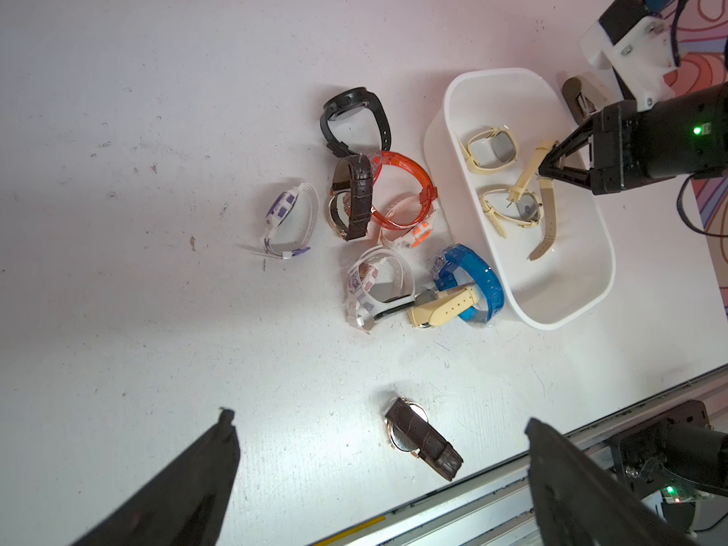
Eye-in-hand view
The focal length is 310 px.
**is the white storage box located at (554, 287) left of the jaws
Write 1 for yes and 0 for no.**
0

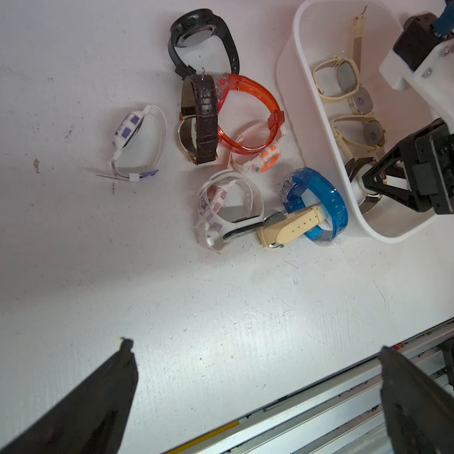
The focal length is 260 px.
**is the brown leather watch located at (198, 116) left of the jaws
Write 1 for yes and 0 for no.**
1

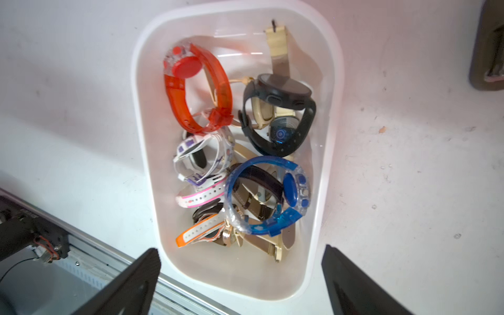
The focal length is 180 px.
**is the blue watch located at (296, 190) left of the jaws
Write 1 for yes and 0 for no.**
0

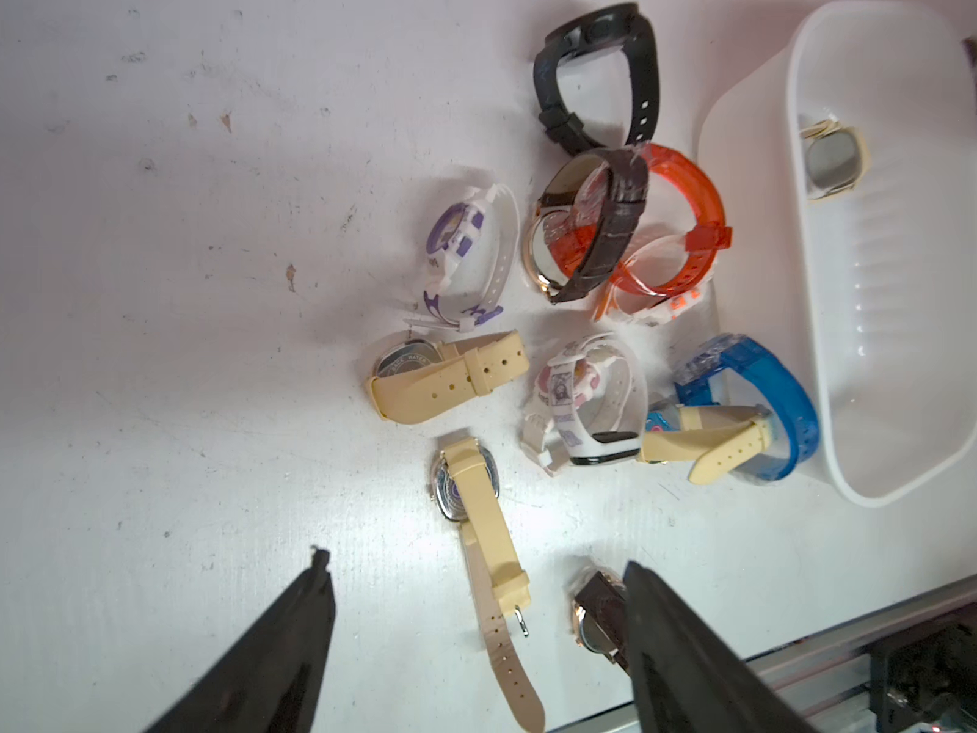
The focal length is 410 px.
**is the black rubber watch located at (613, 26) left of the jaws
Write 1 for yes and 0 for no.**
0

